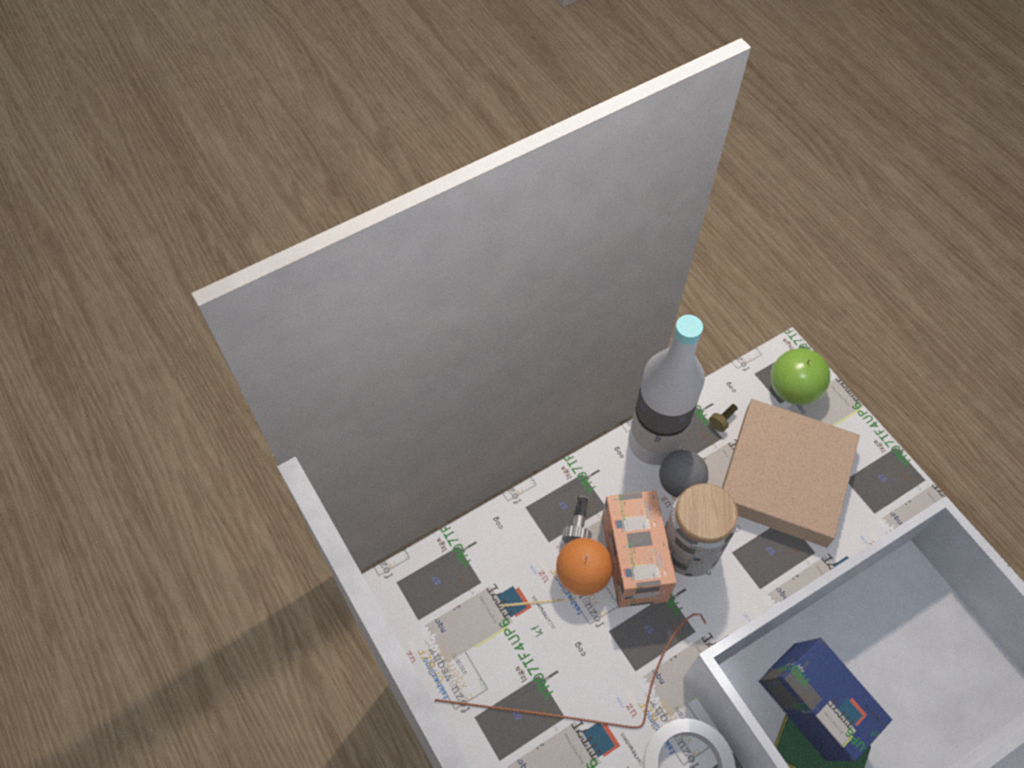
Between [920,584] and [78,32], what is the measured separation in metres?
2.58

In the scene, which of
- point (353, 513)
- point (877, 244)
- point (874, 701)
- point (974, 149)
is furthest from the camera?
point (974, 149)

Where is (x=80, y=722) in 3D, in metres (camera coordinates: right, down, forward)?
(-0.801, 0.629, 1.776)

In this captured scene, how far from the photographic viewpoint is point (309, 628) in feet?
6.11

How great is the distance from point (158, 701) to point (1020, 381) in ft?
6.33

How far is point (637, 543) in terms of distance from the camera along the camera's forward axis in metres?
1.20

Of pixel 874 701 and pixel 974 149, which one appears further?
pixel 974 149

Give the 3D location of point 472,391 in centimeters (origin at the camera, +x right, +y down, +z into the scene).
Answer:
(-6.5, 1.2, 157.8)

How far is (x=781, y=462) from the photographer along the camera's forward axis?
1304 mm

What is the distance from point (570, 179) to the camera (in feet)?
4.12

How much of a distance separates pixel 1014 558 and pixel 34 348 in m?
2.16

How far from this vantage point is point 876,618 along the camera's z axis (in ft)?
4.05

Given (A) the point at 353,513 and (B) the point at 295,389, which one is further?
(A) the point at 353,513

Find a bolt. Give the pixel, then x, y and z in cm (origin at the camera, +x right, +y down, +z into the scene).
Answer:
(722, 418), at (29.6, 4.9, 134.6)

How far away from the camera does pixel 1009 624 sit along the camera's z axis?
1179mm

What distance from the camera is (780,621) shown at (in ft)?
3.91

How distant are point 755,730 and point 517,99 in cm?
190.9

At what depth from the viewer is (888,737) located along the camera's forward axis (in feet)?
3.81
